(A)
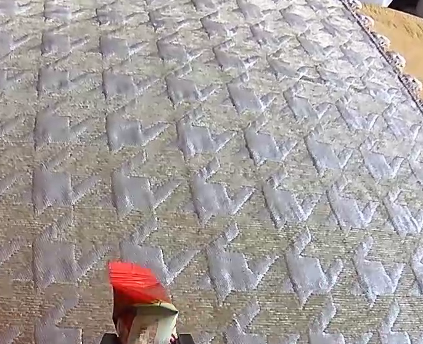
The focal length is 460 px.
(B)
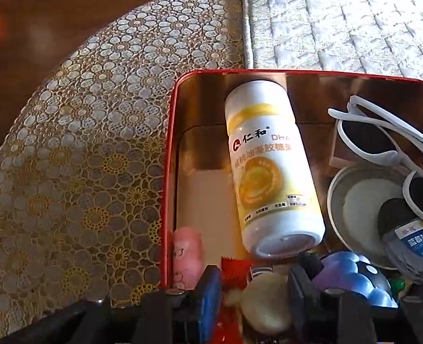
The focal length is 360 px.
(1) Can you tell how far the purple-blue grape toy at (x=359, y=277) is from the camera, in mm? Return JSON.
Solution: {"answer_mm": 139}
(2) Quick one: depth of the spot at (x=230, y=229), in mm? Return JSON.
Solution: {"answer_mm": 227}
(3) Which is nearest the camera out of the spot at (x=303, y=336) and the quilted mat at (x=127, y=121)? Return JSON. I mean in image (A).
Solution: {"answer": "spot at (x=303, y=336)"}
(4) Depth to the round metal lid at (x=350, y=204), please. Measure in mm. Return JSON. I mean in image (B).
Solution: {"answer_mm": 206}
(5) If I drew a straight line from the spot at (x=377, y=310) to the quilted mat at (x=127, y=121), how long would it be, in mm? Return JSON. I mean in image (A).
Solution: {"answer_mm": 187}
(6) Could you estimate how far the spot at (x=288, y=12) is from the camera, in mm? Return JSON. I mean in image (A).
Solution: {"answer_mm": 431}
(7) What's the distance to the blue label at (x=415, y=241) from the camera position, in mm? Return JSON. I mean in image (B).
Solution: {"answer_mm": 169}
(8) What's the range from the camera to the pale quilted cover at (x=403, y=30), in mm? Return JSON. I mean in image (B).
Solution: {"answer_mm": 368}
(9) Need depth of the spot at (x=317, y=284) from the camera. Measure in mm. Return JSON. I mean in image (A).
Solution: {"answer_mm": 239}
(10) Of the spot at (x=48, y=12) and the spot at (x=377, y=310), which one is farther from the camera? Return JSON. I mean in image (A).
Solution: {"answer": "spot at (x=48, y=12)"}
